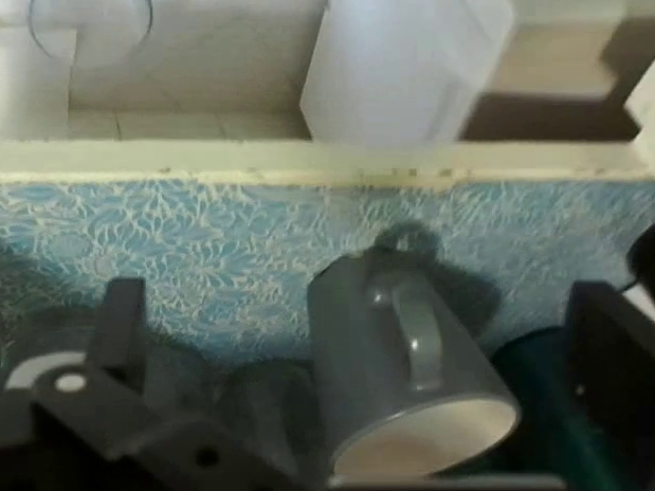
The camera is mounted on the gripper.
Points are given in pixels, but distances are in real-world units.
Prompt: Kindly provide the distance between the spot at pixel (571, 121) and the spot at pixel (430, 35).
Response: 4.6 in

Prompt: For this image, is the camera closer to the spot at pixel (430, 35) or not, when compared with the spot at pixel (5, 150)? Reply YES or NO.
Response: NO

Prompt: Who is nearer to the camera, the spot at pixel (286, 401) or the spot at pixel (251, 33)?
Response: The spot at pixel (286, 401)

Prompt: Pick the nearer of the spot at pixel (571, 121) and the spot at pixel (259, 102).
Response: The spot at pixel (571, 121)

Prompt: What's the distance from my viewpoint to the spot at pixel (649, 139)?
Response: 17.2 in

